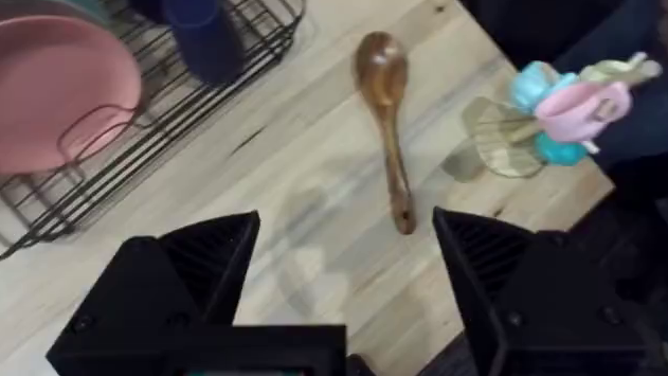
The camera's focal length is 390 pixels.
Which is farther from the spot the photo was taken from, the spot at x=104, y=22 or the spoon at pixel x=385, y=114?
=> My answer is the spoon at pixel x=385, y=114.
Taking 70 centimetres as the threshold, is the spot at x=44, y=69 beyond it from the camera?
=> No.
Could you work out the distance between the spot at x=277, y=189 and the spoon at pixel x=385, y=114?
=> My estimate is 16.1 centimetres.
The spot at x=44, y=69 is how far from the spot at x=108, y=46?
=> Close to 6.0 centimetres.
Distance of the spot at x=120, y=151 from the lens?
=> Somewhere near 46.5 centimetres.
